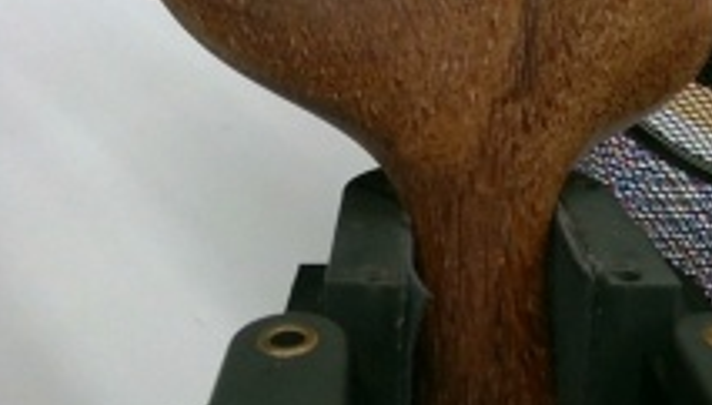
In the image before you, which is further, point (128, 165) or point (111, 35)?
point (111, 35)

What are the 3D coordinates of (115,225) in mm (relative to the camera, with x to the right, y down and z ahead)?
(-86, 8, 270)

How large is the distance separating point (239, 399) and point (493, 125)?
3.9 centimetres

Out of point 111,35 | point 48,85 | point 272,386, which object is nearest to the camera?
point 272,386

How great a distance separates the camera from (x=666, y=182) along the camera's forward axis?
19.1 cm

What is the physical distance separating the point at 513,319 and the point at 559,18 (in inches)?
1.36

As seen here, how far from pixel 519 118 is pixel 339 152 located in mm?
247

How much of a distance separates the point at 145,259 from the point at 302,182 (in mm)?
74

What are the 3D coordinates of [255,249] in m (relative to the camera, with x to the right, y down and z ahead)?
(-0.036, 0.017, 0.272)

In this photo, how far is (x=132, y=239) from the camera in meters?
0.266

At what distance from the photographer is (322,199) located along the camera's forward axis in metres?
0.298

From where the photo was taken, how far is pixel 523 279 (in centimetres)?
8.3

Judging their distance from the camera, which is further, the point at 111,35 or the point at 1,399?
the point at 111,35

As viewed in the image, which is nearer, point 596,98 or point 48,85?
point 596,98

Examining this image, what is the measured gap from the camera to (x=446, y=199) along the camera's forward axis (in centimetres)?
8.3

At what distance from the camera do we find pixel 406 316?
7.4 centimetres

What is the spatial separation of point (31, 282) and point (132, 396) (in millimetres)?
57

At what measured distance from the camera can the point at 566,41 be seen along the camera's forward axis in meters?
0.080

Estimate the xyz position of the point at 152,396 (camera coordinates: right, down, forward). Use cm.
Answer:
(-5.9, 5.7, 21.9)

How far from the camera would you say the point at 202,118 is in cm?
32.9

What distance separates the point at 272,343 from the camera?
0.231 feet

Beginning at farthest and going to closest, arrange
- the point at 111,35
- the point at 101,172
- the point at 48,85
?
1. the point at 111,35
2. the point at 48,85
3. the point at 101,172

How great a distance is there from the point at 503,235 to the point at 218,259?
19.4cm
